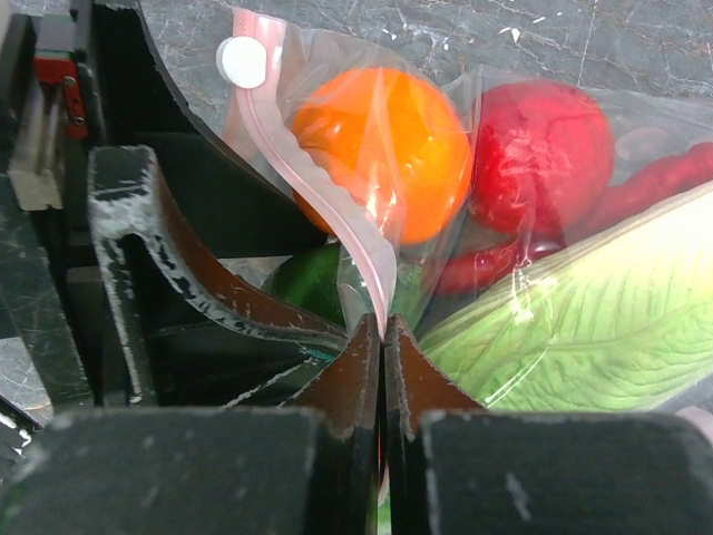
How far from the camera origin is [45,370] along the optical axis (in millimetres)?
122

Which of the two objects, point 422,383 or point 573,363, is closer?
point 422,383

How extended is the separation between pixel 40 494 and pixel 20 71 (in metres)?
0.101

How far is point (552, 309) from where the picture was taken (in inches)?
7.70

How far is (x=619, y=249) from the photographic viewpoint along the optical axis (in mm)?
195

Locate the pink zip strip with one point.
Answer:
(348,240)

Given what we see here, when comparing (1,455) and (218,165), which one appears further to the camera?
(1,455)

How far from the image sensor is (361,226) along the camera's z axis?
143 mm

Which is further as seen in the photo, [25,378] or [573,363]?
[25,378]

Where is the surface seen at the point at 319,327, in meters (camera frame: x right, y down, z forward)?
(-0.011, 0.018, 0.145)

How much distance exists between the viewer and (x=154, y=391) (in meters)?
0.111

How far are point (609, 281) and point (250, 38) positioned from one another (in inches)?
6.49

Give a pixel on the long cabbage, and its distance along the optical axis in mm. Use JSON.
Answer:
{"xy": [643, 301], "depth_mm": 190}

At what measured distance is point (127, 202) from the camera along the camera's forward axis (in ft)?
0.269

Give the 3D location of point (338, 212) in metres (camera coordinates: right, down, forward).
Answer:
(-0.005, -0.016, 0.143)

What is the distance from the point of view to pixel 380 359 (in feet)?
0.352

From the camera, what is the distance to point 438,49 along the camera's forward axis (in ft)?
0.914

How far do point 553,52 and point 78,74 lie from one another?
0.255 m

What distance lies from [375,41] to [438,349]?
0.610ft
